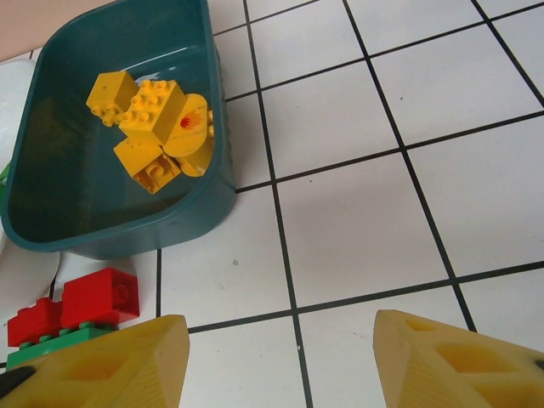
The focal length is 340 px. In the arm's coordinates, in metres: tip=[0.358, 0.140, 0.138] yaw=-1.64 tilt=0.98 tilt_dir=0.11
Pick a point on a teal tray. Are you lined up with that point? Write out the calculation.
Teal tray: at (128, 230)
Going straight down, the gripper lands at: (334, 361)
Offset right in the picture ~ -0.105 m
Offset up in the picture ~ 0.070 m
Picture right, in the arm's axes = (cos(yaw), sin(yaw)) = (cos(-1.64), sin(-1.64)) = (-0.069, -0.998)
Picture up, in the arm's axes = (-sin(yaw), cos(yaw)) = (0.998, -0.069)
Move = offset right * picture right + offset up * picture up = -0.105 * (-0.069, -0.998) + 0.070 * (0.998, -0.069) = (0.077, 0.100) m
Goal = tip + move = (0.358, 0.140) + (0.077, 0.100) = (0.435, 0.240) m
Distance to move = sqrt(0.077**2 + 0.100**2) = 0.126 m
Lined up (within 0.02 m)? 0.126 >= 0.02, so no
